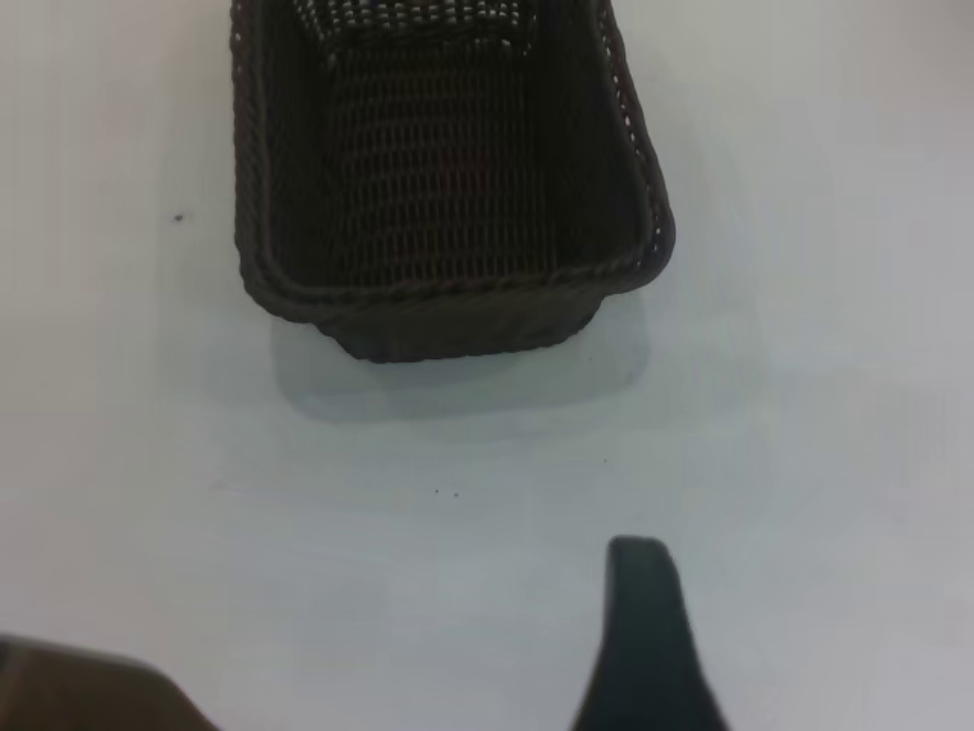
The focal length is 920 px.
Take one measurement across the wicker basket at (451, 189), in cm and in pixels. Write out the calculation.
True size ≈ 19.4 cm
Edges: (236, 183), (659, 173)
Size in pixels = √((659 − 236)² + (183 − 173)²) = 423 px
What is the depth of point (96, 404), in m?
0.473
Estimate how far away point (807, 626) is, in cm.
43.4
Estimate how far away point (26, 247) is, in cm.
51.9
